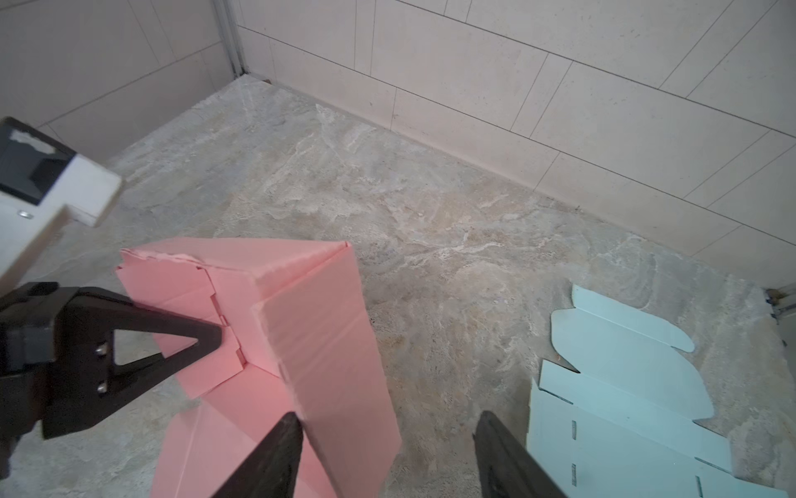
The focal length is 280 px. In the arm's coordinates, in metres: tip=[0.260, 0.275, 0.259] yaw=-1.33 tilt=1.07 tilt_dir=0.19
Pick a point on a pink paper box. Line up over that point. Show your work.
Pink paper box: pixel (297, 358)
Spot straight below the gripper: (372, 438)
Offset right in the image ≈ -0.027 m
Offset up in the image ≈ 0.016 m
Image right, in the arm's axes = (cos(yaw), sin(yaw)) = (cos(-1.33), sin(-1.33)) = (0.238, -0.971)
Image up, in the arm's axes = (-sin(yaw), cos(yaw)) = (0.971, 0.238)
Move = offset right * image right + offset up * image up = -0.027 * (0.238, -0.971) + 0.016 * (0.971, 0.238) = (0.009, 0.030) m
Target = tip + move = (0.260, 0.275) + (0.009, 0.030) = (0.269, 0.305) m
Length of the move = sqrt(0.009^2 + 0.030^2) = 0.031 m
Lined up before moving (within 0.02 m)? 0.031 >= 0.02, so no
